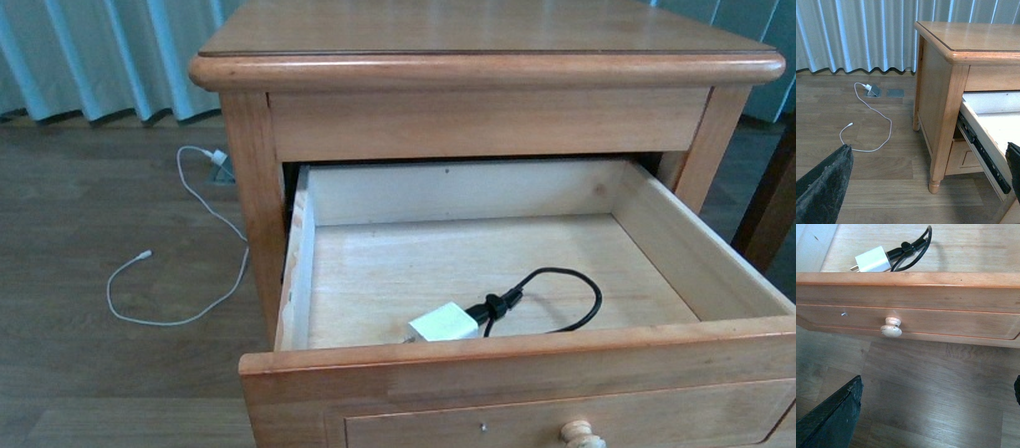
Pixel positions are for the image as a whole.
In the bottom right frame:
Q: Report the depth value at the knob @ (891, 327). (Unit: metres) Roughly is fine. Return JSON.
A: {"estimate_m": 0.21}
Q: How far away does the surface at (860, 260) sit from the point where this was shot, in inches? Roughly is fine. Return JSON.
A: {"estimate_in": 11}
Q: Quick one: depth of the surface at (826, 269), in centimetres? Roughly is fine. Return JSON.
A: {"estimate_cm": 33}
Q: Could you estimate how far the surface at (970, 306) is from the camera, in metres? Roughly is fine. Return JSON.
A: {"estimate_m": 0.16}
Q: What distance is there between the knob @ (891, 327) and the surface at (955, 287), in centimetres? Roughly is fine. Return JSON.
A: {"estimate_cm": 9}
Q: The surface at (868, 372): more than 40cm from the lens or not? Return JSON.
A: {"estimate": true}
